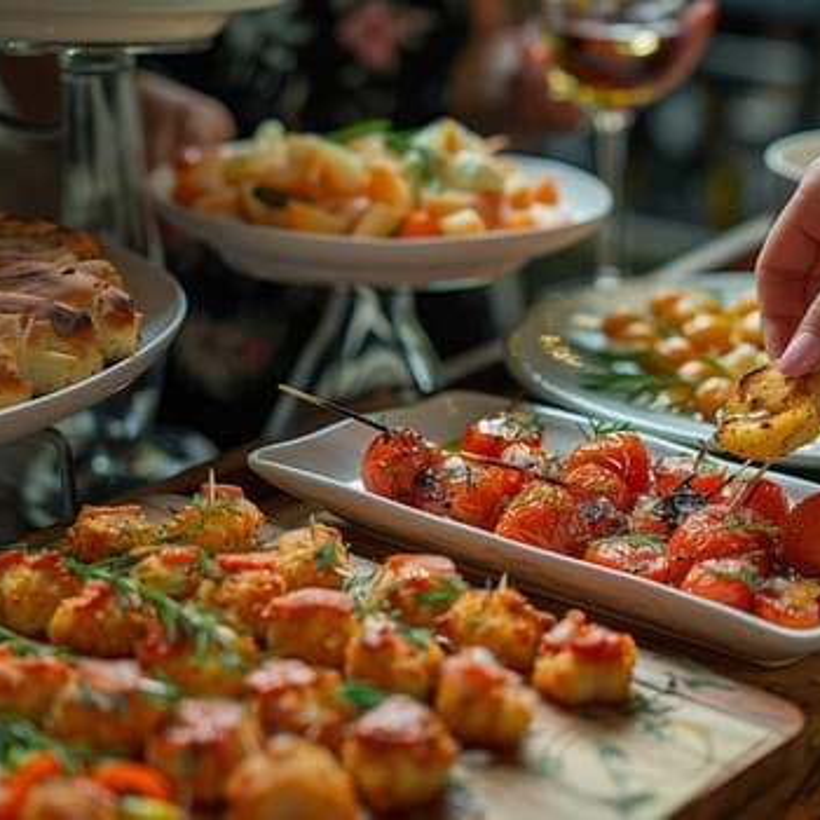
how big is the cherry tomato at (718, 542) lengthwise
About 4.0 centimeters, I think.
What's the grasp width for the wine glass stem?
It's about 1.0 centimeters across.
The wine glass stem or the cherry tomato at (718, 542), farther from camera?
The wine glass stem is farther.
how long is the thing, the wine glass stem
It's about 10.5 centimeters long.
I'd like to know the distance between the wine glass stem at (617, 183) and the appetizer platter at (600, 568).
Somewhere around 54.7 centimeters.
